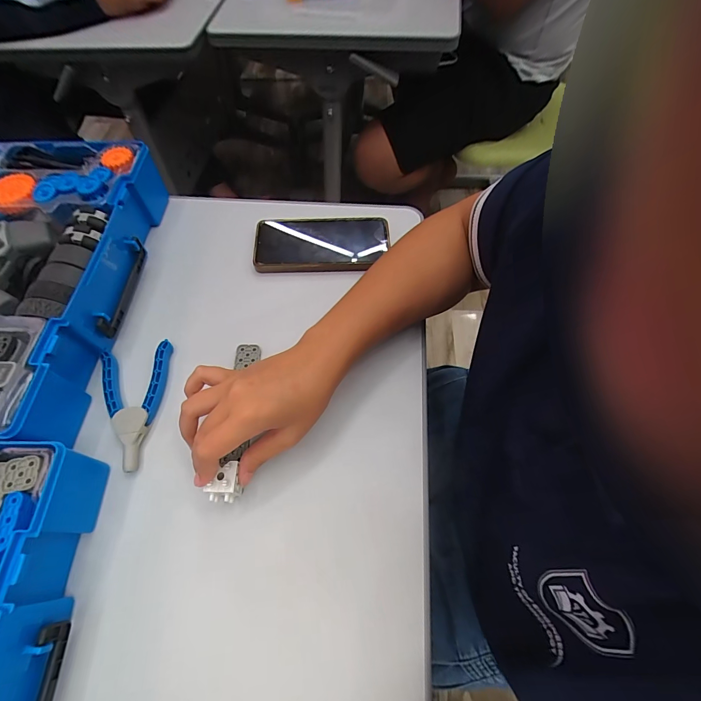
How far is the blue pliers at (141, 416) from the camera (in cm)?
32.5
